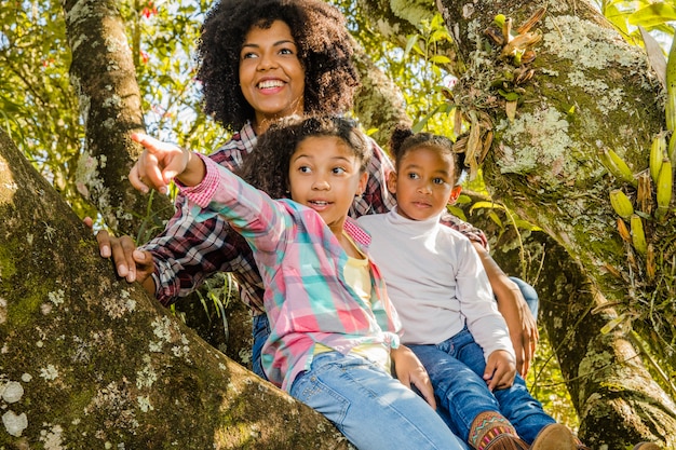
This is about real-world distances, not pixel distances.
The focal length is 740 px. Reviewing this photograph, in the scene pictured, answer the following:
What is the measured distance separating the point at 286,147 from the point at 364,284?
18.4 inches

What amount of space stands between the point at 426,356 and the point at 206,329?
33.7 inches

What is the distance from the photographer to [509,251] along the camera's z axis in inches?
148

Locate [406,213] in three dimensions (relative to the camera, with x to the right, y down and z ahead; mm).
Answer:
(235, -41, 2529)

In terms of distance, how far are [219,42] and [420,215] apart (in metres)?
1.05

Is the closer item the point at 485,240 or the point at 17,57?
the point at 485,240

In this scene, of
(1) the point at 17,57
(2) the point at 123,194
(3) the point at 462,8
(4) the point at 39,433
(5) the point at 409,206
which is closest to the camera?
(4) the point at 39,433

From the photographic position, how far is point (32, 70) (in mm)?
4941

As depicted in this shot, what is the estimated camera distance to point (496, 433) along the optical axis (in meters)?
1.84

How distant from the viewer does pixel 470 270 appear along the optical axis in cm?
246

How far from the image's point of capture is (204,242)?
6.83 ft

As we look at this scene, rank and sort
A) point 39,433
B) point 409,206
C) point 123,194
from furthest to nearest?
point 123,194 → point 409,206 → point 39,433

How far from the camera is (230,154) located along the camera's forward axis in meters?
2.48

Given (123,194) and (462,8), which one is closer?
(462,8)

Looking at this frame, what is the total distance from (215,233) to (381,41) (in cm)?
359

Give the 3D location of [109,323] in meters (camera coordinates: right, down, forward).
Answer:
(-0.39, 0.17, 1.27)

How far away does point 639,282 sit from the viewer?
5.27ft

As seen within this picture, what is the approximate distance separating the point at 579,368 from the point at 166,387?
2370 mm

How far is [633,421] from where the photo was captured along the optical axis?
2762mm

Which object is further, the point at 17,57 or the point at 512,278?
the point at 17,57

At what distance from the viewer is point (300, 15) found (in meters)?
2.74

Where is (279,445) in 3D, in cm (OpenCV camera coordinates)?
(-11, 41, 137)

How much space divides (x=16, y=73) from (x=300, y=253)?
3565 mm
